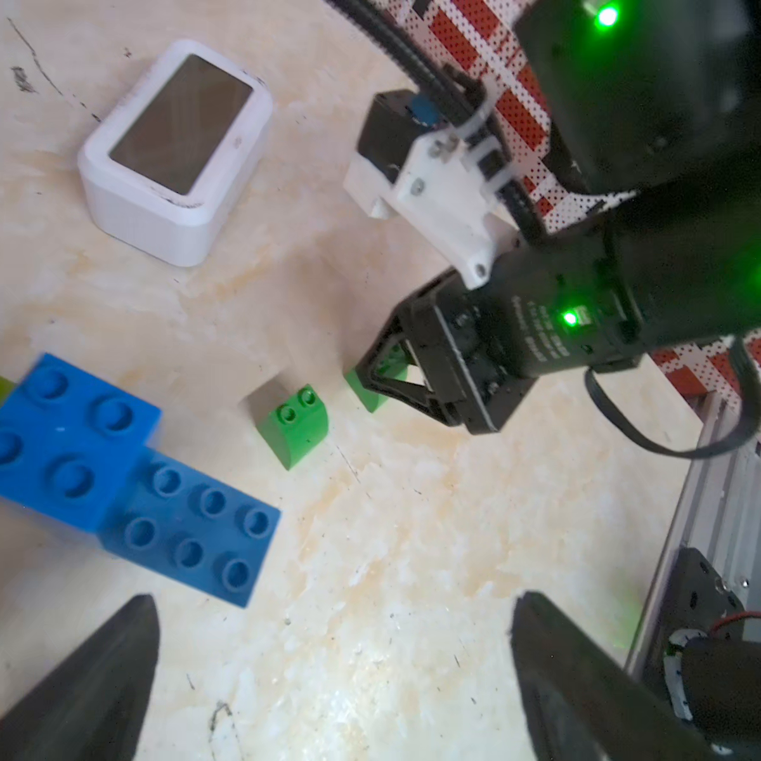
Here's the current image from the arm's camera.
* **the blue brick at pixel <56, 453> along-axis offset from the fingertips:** 18 mm.
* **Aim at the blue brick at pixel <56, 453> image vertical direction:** Up.
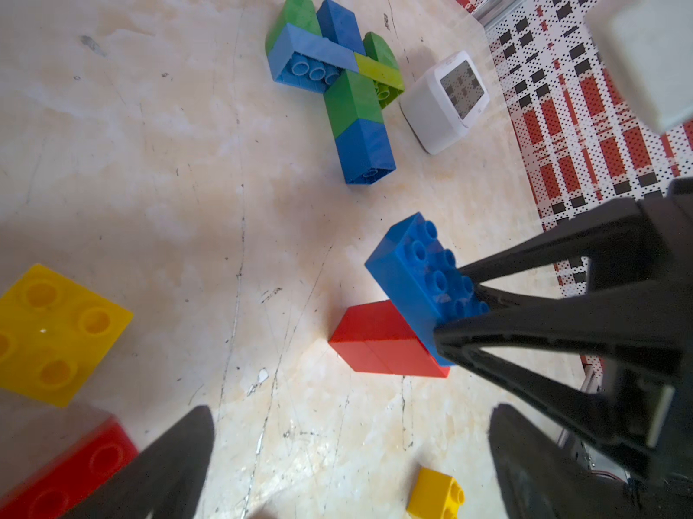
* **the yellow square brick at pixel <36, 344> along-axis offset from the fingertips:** 5 mm.
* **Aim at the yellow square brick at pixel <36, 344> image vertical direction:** Up.
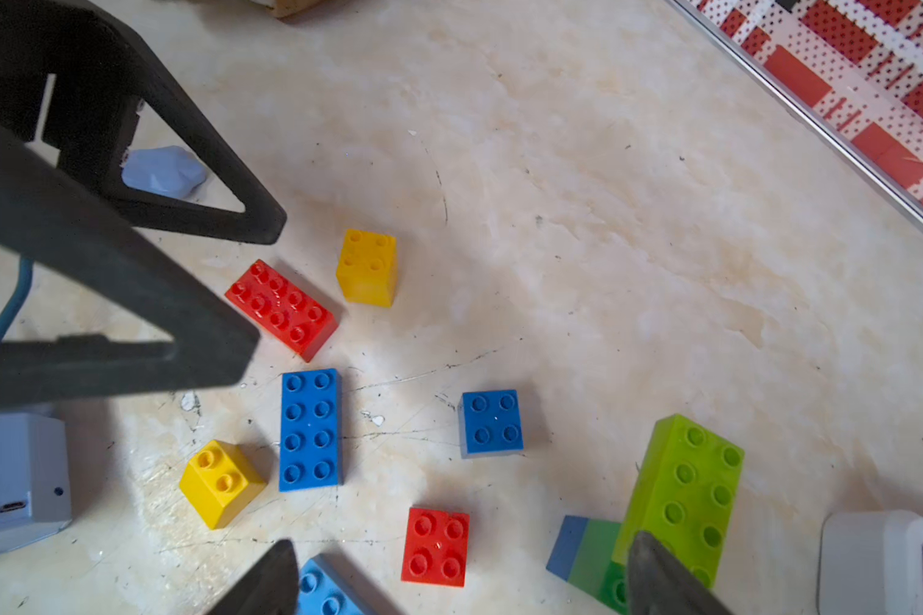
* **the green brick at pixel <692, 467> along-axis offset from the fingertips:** 66 mm.
